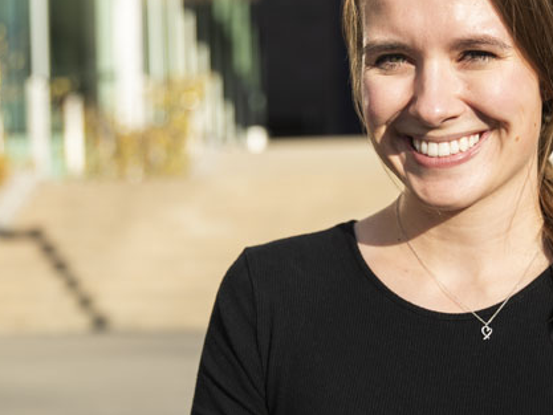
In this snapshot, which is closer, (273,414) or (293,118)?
(273,414)

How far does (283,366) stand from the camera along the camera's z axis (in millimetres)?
1456

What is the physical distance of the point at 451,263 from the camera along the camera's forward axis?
152cm

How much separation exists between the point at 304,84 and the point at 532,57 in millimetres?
37791

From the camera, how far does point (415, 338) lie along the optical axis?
1.46 m

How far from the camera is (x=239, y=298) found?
4.92 feet

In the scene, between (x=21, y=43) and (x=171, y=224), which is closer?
(x=171, y=224)

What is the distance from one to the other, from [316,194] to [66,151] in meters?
5.41

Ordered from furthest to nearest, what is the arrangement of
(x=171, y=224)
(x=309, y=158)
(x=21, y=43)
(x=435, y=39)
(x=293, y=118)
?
(x=293, y=118) → (x=21, y=43) → (x=309, y=158) → (x=171, y=224) → (x=435, y=39)

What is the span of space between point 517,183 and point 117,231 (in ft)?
33.0

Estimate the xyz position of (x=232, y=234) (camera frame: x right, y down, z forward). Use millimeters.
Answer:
(-377, 233, 11099)

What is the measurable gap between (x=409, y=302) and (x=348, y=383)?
4.9 inches

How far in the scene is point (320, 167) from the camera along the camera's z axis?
1367cm

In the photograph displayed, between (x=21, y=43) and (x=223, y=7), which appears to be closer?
(x=21, y=43)

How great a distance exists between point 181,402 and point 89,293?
5.17m

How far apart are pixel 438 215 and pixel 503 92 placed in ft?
0.63

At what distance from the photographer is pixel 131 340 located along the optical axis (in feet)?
27.2

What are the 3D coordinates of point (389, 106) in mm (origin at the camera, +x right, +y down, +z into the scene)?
(127, -113, 1429)

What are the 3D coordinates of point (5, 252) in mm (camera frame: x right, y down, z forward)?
(-2296, 391, 11053)

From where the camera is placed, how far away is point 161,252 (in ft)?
35.2

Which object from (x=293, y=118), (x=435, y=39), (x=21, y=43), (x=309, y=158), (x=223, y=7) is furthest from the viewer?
(x=293, y=118)

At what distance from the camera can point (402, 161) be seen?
1.46 metres

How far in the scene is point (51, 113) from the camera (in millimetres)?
18160
